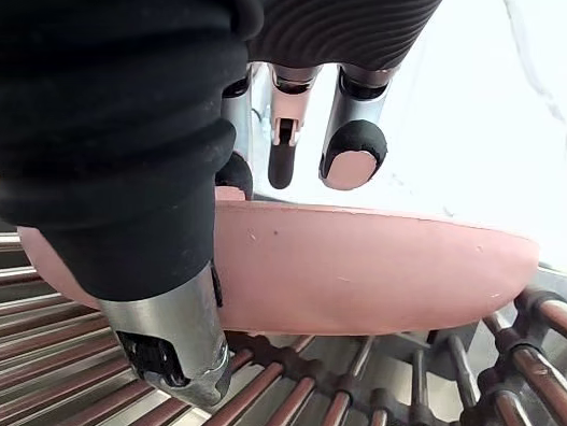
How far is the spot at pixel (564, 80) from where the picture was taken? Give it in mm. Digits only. 366
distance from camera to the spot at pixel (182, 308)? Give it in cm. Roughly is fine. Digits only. 6
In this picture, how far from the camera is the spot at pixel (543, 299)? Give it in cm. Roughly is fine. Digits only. 12
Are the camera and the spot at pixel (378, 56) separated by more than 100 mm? nope
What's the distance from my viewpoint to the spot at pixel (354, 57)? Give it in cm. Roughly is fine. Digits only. 9
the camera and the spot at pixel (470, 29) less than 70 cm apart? yep
